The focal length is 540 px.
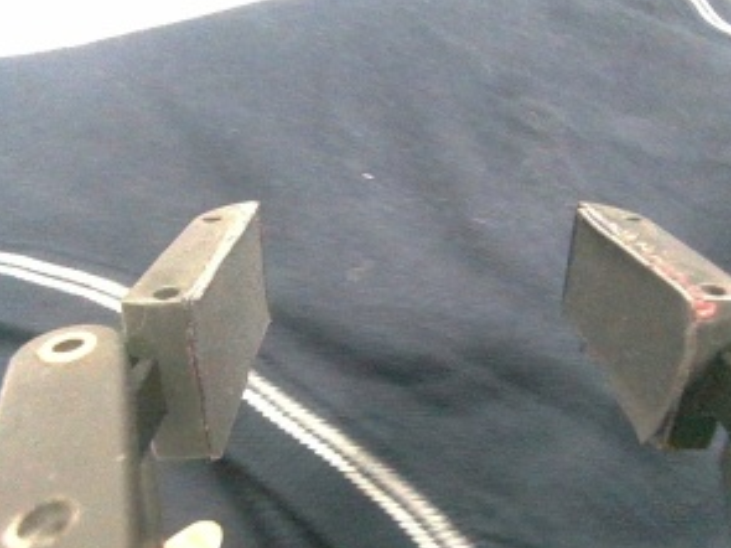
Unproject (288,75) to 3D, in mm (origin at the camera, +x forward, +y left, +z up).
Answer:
(255, 36, 94)

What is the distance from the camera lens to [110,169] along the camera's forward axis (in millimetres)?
206

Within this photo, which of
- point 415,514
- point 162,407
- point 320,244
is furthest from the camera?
point 320,244

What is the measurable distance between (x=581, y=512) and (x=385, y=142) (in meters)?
0.155

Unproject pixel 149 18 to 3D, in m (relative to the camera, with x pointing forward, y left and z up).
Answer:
(0.288, 0.114, 0.136)

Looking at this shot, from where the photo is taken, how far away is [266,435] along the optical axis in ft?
0.434

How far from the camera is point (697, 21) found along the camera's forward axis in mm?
314

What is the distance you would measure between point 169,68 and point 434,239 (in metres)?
0.158

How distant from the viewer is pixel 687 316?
74mm

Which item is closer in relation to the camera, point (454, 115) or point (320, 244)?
point (320, 244)

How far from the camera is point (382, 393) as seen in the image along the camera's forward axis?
0.147 meters

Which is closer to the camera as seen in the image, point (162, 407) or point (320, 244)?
point (162, 407)

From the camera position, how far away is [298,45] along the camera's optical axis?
273mm

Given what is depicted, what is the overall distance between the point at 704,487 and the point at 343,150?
0.168 metres

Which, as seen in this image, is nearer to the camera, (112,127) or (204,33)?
(112,127)

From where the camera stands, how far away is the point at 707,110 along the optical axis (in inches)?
9.92

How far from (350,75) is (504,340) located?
0.159m

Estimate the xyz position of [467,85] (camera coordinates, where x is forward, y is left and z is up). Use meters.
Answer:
(0.256, -0.049, 0.090)

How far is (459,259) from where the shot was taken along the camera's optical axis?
0.182 meters

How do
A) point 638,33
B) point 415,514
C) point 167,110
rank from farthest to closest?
point 638,33, point 167,110, point 415,514

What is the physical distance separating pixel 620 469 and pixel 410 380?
0.059 metres

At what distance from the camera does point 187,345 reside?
0.251ft
